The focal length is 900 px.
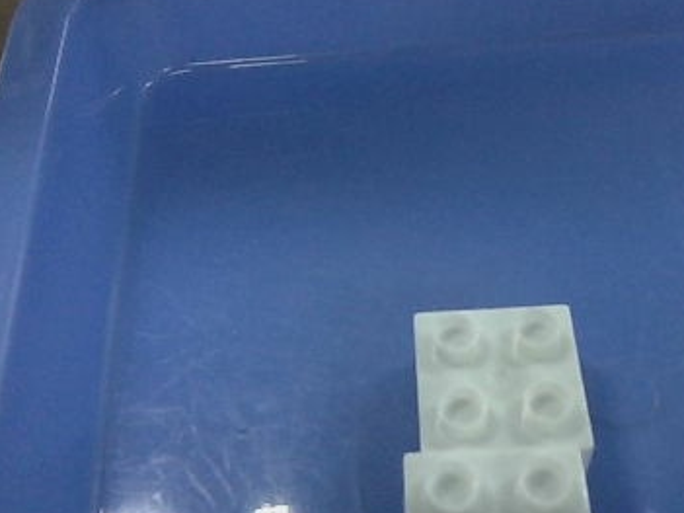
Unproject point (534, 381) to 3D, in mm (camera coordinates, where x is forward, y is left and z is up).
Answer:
(169, -37, -24)

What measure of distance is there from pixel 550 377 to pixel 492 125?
0.301 feet

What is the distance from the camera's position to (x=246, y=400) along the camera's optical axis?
197 mm

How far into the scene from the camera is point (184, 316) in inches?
8.33

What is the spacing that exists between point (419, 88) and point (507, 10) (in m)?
0.035

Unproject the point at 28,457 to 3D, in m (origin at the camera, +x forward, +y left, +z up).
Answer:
(0.178, 0.059, -0.038)

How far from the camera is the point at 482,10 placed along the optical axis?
0.829 feet

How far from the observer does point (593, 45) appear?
0.255 metres

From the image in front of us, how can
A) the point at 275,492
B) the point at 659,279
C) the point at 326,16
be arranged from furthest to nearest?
the point at 326,16 > the point at 659,279 > the point at 275,492

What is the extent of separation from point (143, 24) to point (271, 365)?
0.353 feet

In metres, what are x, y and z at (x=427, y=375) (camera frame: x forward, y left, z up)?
(0.173, -0.017, -0.023)

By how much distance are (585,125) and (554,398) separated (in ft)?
0.320

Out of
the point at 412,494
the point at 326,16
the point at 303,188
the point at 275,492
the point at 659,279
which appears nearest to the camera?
the point at 412,494

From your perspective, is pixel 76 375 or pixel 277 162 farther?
pixel 277 162

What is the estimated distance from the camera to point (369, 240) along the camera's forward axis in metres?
0.220

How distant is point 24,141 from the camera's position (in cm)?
21.0

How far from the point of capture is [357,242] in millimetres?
219

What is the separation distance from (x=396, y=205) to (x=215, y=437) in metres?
0.072

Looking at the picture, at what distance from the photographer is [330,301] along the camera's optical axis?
8.28 inches

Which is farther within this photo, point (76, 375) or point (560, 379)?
point (76, 375)

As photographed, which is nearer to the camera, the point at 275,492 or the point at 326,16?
the point at 275,492

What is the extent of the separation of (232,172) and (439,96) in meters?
0.060

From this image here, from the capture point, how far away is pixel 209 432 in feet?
0.635
